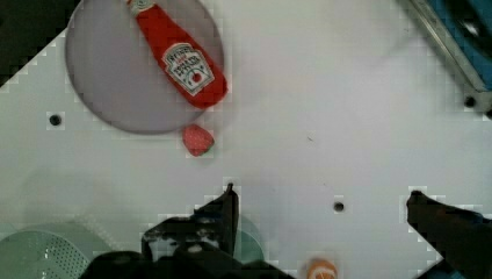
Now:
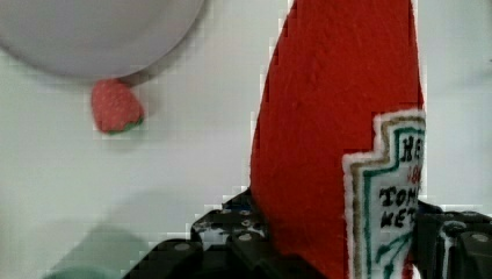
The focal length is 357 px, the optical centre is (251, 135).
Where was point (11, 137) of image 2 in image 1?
[87, 202]
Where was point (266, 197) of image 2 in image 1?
moved
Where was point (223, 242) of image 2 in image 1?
on the gripper
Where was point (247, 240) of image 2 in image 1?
on the gripper
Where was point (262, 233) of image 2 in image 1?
on the gripper
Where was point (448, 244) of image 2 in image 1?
on the gripper
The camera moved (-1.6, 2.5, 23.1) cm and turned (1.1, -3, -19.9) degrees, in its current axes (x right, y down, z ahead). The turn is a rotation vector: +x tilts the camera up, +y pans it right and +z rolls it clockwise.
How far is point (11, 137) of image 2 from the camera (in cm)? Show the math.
Same point in image 1: (87, 202)
Lens distortion: small
Without the rotation = (87, 202) rotated by (-1.1, 3, 19.9) degrees = (95, 152)
Disparity in x = 95 - 11 = 84 px
Pixels from centre = 95 - 251 = -156 px
Depth = (focal length * move right - pixels from centre * move ahead) / disparity = (357 * (-1.6) - (-156) * 23.1) / 84 = (-571.2 - (-3603.6)) / 84 = 3032.4 / 84 = 36.1 cm
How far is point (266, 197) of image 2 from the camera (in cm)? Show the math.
Same point in image 1: it moved, so can't triangulate
Depth: about 14.3 cm
